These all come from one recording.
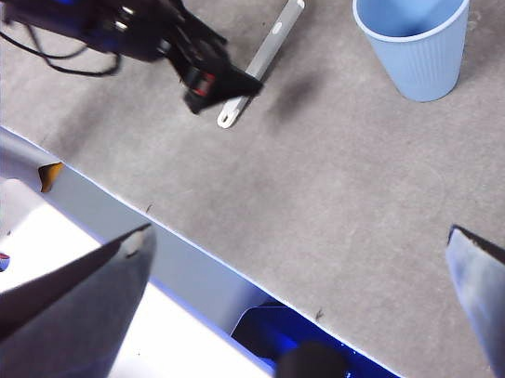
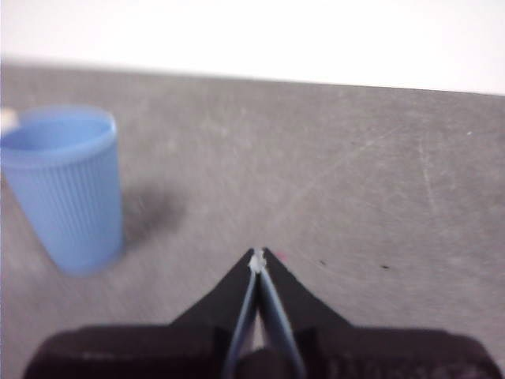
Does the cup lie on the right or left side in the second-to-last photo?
Right

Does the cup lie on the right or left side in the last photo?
Left

